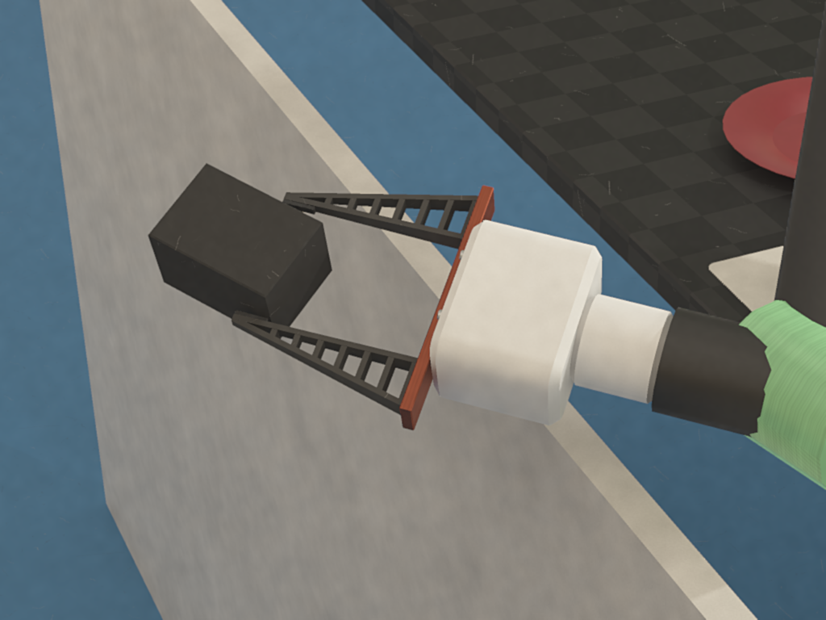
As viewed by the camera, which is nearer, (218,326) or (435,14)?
(218,326)

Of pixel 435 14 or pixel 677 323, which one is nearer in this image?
pixel 677 323

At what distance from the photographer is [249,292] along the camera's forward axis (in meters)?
0.944

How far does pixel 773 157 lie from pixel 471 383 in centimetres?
79.6

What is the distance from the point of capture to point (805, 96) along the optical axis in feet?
5.748

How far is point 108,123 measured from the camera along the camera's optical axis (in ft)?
5.886

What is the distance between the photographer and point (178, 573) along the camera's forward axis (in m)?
1.988

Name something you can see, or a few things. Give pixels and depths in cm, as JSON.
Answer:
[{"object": "box", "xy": [240, 249], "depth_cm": 95.2}]

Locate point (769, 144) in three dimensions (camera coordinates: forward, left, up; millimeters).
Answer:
(1689, -302, 140)

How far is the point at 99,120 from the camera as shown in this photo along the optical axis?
5.998 feet

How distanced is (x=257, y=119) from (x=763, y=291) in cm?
41.9

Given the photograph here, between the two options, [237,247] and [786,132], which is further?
[786,132]

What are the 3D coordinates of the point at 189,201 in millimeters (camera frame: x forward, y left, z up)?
(968, 108, 53)

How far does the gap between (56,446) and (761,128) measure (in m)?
1.049

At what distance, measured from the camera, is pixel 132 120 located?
1.699 metres

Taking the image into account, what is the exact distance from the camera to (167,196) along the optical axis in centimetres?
164.4

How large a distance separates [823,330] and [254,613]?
2.953 feet

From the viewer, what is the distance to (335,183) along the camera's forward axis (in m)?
1.215
